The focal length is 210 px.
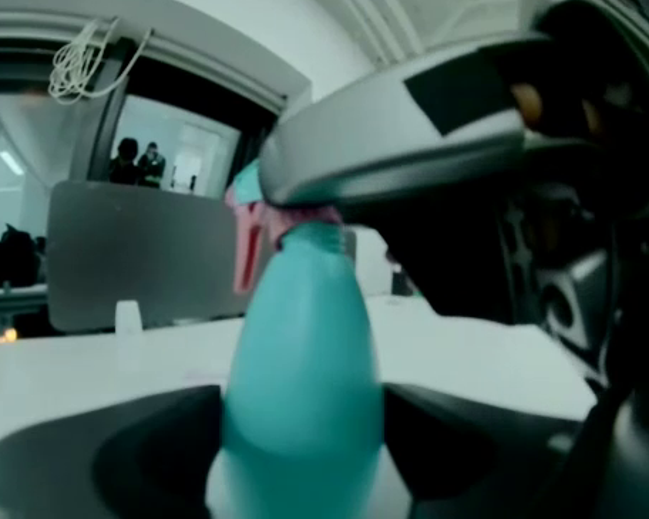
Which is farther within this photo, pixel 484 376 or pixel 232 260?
pixel 232 260

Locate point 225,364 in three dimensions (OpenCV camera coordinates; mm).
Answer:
(-119, 127, 224)

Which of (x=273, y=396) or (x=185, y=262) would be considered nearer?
(x=273, y=396)

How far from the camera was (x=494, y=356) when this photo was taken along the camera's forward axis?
262mm

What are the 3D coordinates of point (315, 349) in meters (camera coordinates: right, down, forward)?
(-0.003, 0.027, 0.062)

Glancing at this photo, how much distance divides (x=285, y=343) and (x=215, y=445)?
5.7cm

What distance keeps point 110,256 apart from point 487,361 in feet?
1.91

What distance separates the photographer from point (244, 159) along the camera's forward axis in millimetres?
1057

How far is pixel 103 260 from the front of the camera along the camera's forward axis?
9.21 inches

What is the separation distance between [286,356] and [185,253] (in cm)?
36.8

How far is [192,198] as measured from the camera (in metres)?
0.35

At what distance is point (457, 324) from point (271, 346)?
1.682 ft

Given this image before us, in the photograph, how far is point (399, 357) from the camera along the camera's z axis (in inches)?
10.88

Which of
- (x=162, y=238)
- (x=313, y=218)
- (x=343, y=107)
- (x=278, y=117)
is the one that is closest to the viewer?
(x=343, y=107)

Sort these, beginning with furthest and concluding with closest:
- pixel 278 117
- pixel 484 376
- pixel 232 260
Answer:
pixel 278 117 > pixel 232 260 > pixel 484 376

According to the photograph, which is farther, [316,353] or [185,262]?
[185,262]

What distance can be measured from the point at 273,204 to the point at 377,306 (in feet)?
2.12

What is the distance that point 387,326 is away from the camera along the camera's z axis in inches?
17.21

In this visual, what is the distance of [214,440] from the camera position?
0.06 metres

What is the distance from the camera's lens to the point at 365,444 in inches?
2.28

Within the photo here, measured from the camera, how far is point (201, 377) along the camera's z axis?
186mm

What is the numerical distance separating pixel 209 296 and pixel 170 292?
0.253 ft

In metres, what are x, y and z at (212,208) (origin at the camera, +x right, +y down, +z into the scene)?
(-0.212, -0.102, 0.376)
